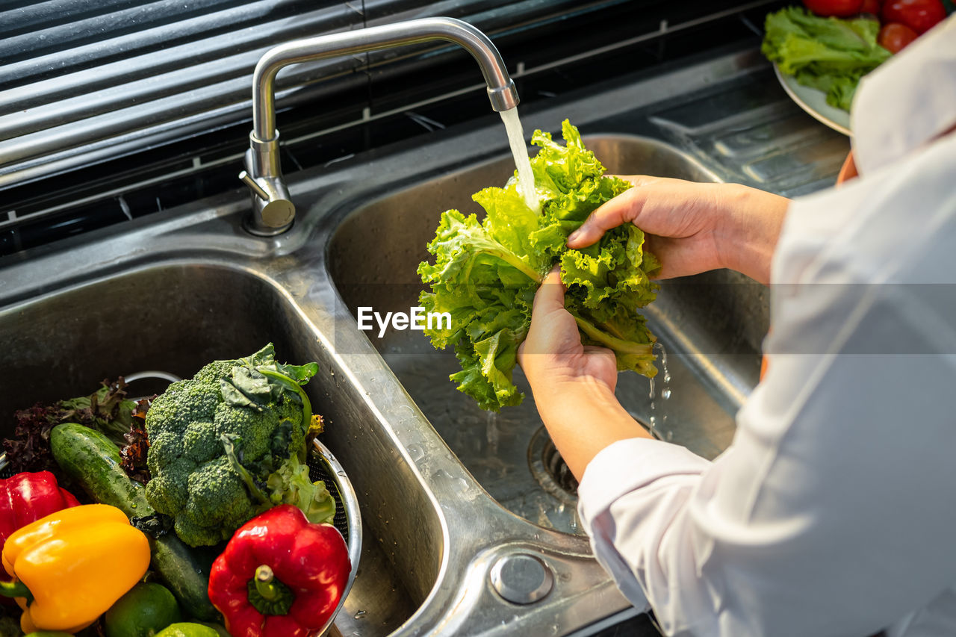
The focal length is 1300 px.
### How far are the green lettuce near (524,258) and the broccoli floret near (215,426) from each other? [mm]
approximately 273 millimeters

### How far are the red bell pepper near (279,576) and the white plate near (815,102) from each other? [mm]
approximately 744 millimeters

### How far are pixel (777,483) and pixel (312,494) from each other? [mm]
approximately 400 millimeters

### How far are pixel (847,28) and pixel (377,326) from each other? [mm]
approximately 577 millimeters

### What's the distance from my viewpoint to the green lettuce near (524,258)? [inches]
approximately 40.6 inches

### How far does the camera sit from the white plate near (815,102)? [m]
approximately 1.316 meters

